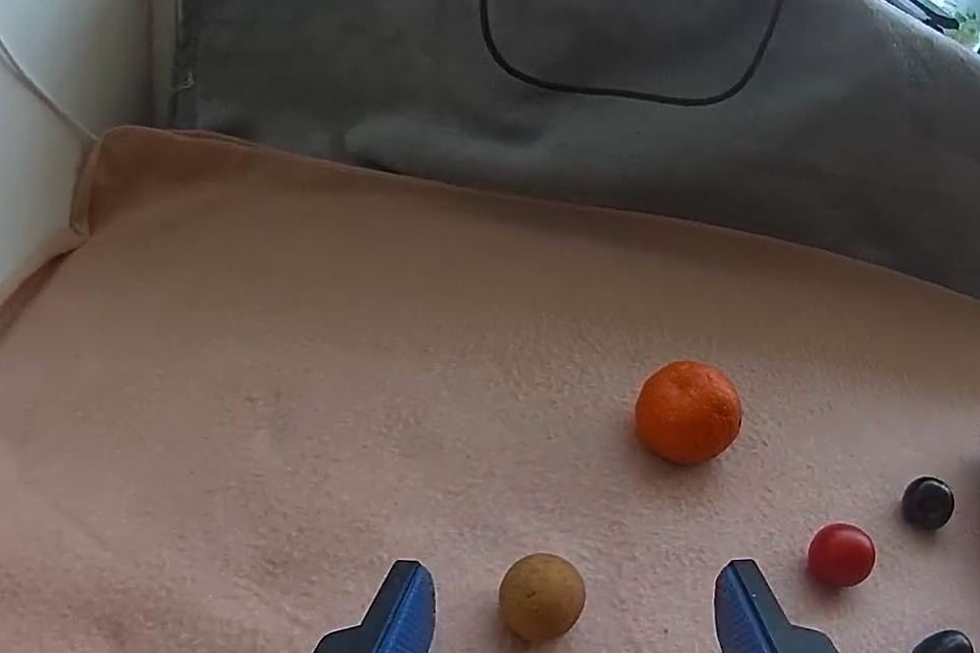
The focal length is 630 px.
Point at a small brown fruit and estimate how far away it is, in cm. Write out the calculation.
Pixel: (542, 597)
Edges: (507, 631), (573, 565)
Size in the image = √((573 - 507)² + (631 - 565)²) = 93 px
True size ≈ 2.6 cm
Distance from the camera = focal length · true size / size in the image = 630 · 2.6 / 93 = 17.6 cm
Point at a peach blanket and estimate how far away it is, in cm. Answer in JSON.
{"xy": [176, 397], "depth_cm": 20.2}
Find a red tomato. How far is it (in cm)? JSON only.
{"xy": [840, 555], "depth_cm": 20.8}
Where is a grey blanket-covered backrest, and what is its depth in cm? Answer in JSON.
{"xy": [587, 69], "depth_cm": 30.3}
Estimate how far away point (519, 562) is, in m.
0.177
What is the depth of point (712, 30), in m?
0.291
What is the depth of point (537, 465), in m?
0.227
